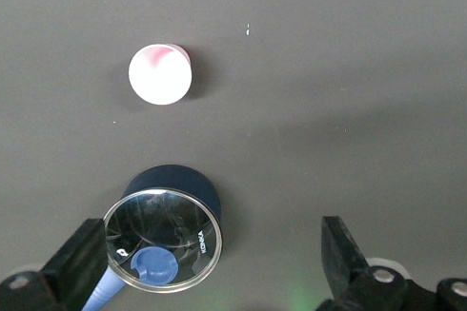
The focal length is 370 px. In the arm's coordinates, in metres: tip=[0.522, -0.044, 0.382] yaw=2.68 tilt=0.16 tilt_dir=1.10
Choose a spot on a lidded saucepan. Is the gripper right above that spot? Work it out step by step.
Lidded saucepan: at (165, 235)
Going straight down, the gripper lands at: (231, 79)
Error right in the picture ≈ -0.100 m
Error up in the picture ≈ -0.215 m
Picture right, in the arm's axes = (cos(yaw), sin(yaw)) = (cos(2.68), sin(2.68)) = (-0.895, 0.445)
Picture up, in the arm's axes = (-sin(yaw), cos(yaw)) = (-0.445, -0.895)
Move = error right × picture right + error up × picture up = -0.100 × (-0.895, 0.445) + (-0.215) × (-0.445, -0.895) = (0.185, 0.148) m
Target = tip + move = (0.522, -0.044) + (0.185, 0.148) = (0.707, 0.104) m
Length of the move = √(0.185² + 0.148²) = 0.237 m
Lined up (within 0.02 m)? 0.237 ≥ 0.02, so no
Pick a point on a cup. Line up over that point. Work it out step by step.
Cup: at (161, 75)
Going straight down, the gripper lands at: (231, 79)
Error right in the picture ≈ -0.087 m
Error up in the picture ≈ 0.020 m
Picture right, in the arm's axes = (cos(yaw), sin(yaw)) = (cos(2.68), sin(2.68)) = (-0.895, 0.445)
Picture up, in the arm's axes = (-sin(yaw), cos(yaw)) = (-0.445, -0.895)
Move = error right × picture right + error up × picture up = -0.087 × (-0.895, 0.445) + 0.020 × (-0.445, -0.895) = (0.069, -0.057) m
Target = tip + move = (0.522, -0.044) + (0.069, -0.057) = (0.591, -0.101) m
Length of the move = √(0.069² + (-0.057)²) = 0.089 m
Lined up already (within 0.02 m)? 0.089 ≥ 0.02, so no
